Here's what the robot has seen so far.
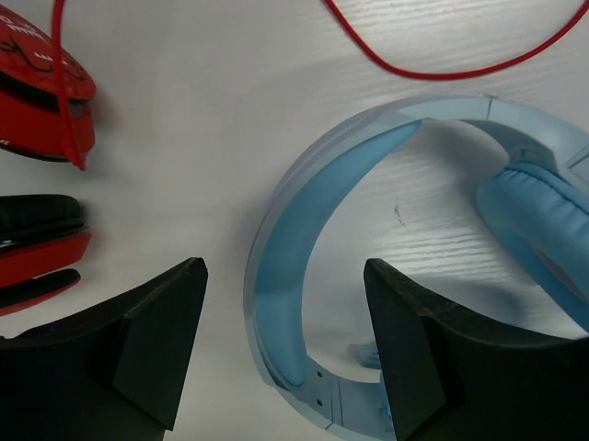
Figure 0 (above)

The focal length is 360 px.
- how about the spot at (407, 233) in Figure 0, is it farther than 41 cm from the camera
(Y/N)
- N.
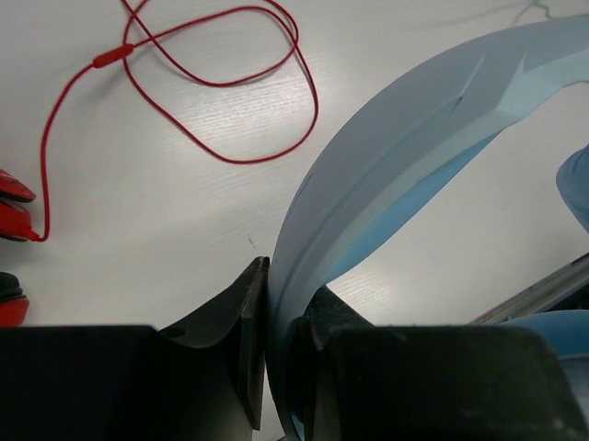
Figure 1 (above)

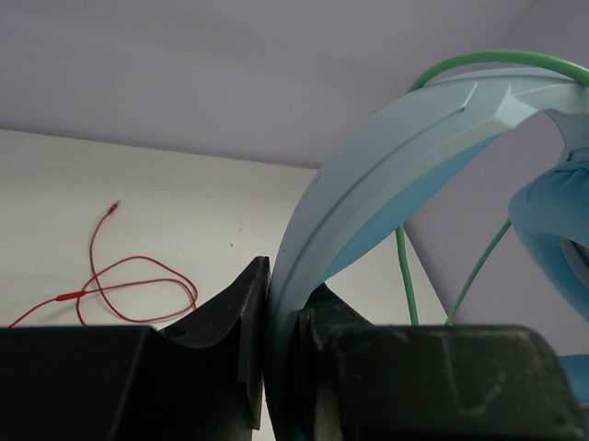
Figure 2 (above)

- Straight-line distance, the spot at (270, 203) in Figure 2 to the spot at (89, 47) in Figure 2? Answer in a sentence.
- The actual distance between the spot at (270, 203) in Figure 2 and the spot at (89, 47) in Figure 2 is close to 41 cm.
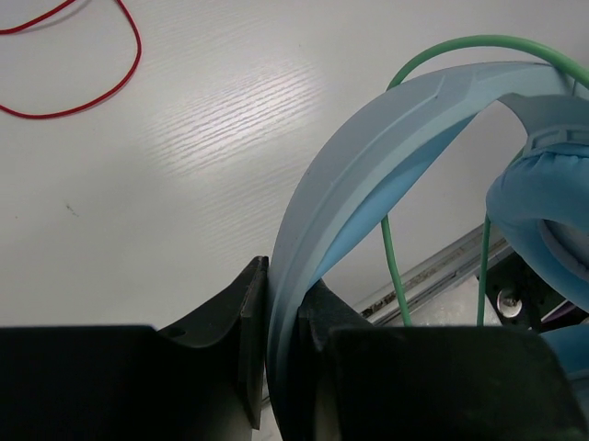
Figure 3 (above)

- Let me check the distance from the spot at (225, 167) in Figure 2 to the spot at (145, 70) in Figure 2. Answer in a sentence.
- The straight-line distance between the spot at (225, 167) in Figure 2 and the spot at (145, 70) in Figure 2 is 25 cm.
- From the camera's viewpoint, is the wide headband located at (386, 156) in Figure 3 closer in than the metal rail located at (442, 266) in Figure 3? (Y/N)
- Y.
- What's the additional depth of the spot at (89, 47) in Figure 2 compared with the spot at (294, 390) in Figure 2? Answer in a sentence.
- From the camera, the spot at (89, 47) in Figure 2 is more distant than the spot at (294, 390) in Figure 2 by 44 cm.
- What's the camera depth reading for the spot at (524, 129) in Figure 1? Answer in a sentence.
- In camera coordinates, the spot at (524, 129) in Figure 1 has a depth of 46 cm.
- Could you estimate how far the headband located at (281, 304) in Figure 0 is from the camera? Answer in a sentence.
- Along the camera's viewing axis, the headband located at (281, 304) in Figure 0 is 17 cm out.
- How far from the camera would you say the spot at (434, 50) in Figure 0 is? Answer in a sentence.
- The range from the camera to the spot at (434, 50) in Figure 0 is 19 cm.
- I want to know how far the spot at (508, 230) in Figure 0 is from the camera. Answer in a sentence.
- The camera is separated from the spot at (508, 230) in Figure 0 by 17 cm.
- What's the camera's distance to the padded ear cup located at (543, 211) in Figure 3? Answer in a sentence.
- The distance from the camera to the padded ear cup located at (543, 211) in Figure 3 is 14 cm.
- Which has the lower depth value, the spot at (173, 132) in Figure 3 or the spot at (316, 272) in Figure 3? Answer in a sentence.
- Of the spot at (173, 132) in Figure 3 and the spot at (316, 272) in Figure 3, the one in front from the camera's view is the spot at (316, 272) in Figure 3.
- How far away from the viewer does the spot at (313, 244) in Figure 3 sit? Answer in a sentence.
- The z-distance from the camera to the spot at (313, 244) in Figure 3 is 10 cm.
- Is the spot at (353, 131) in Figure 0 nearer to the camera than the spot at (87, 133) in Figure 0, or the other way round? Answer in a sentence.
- The nearer to the camera, of the spot at (87, 133) in Figure 0 and the spot at (353, 131) in Figure 0, is the spot at (353, 131) in Figure 0.
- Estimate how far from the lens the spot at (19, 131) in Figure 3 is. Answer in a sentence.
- The spot at (19, 131) in Figure 3 lies at roughly 28 cm from the camera.
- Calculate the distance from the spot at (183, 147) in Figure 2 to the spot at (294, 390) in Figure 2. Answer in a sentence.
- The Euclidean distance from the spot at (183, 147) in Figure 2 to the spot at (294, 390) in Figure 2 measures 72 cm.
